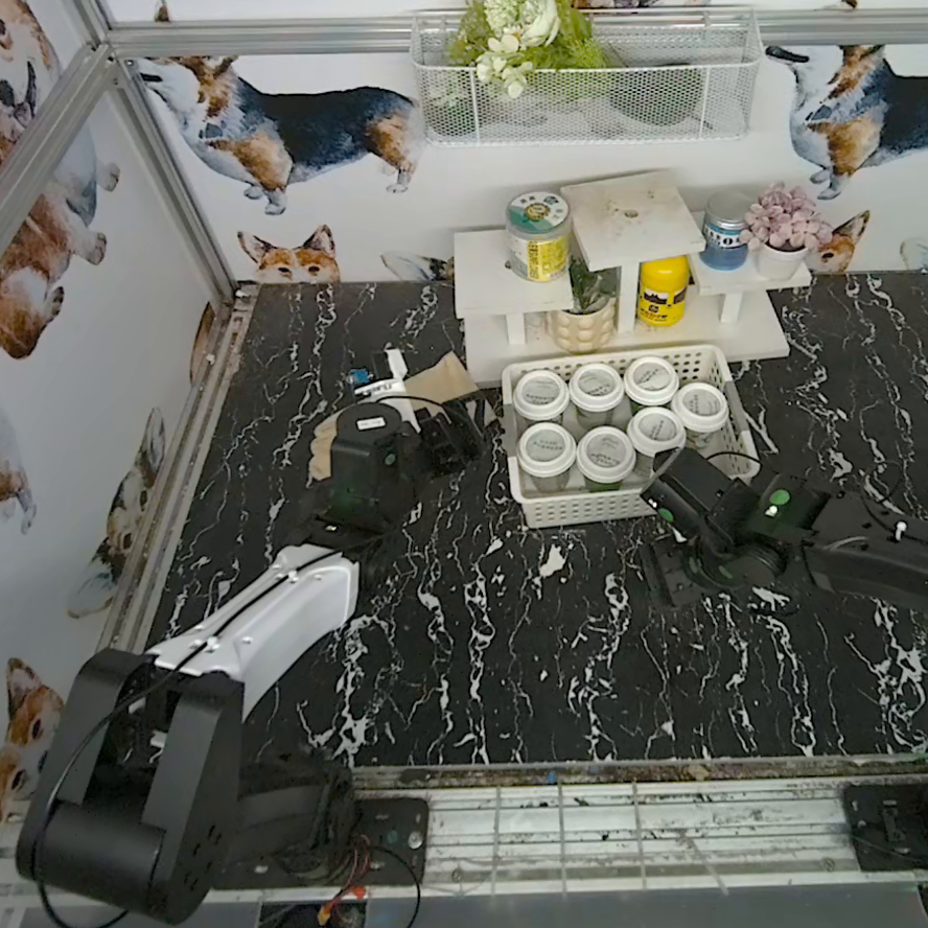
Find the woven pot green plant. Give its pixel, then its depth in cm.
(587, 323), 107.9 cm
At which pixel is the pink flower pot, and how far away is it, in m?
(781, 226), 0.943 m
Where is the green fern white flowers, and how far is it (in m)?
(534, 23), 0.787 m
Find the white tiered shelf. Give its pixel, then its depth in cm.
(639, 283), 108.6 cm
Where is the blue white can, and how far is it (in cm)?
(723, 247), 100.1 cm
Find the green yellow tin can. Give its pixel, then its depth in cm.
(539, 222), 96.4 cm
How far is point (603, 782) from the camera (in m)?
0.806
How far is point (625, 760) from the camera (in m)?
0.806
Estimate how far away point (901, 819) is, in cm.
75.3
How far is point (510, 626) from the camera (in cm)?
88.8
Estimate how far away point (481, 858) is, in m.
0.748
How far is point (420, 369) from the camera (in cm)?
112.5
